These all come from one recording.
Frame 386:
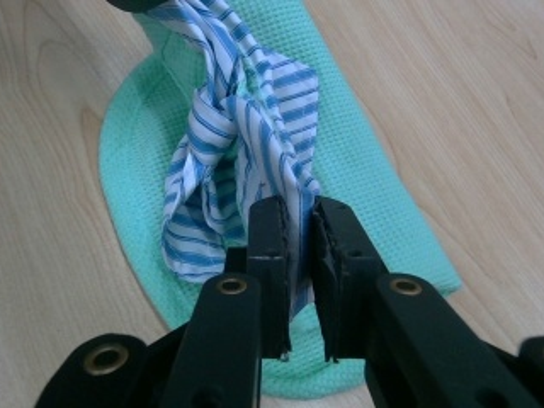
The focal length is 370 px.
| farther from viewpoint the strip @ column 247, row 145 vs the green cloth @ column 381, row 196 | green cloth |
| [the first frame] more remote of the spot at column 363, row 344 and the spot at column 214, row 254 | spot at column 214, row 254 |
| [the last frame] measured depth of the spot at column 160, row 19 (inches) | 4 |
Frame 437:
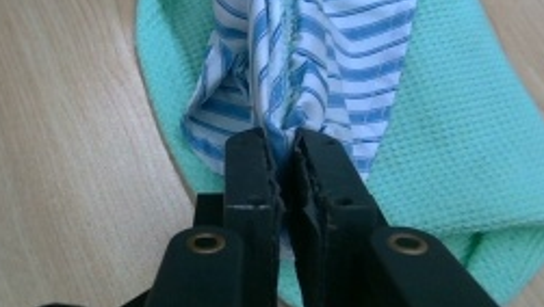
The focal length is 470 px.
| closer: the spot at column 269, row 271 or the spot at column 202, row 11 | spot at column 269, row 271 |
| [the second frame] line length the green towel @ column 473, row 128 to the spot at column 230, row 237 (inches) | 5 |
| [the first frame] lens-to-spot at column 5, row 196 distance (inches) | 6 |
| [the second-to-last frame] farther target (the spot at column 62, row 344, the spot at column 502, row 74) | spot at column 502, row 74 |
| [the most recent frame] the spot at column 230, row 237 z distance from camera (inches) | 3 |
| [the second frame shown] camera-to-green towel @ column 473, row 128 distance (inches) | 6 |
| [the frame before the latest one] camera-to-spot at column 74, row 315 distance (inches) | 5 |
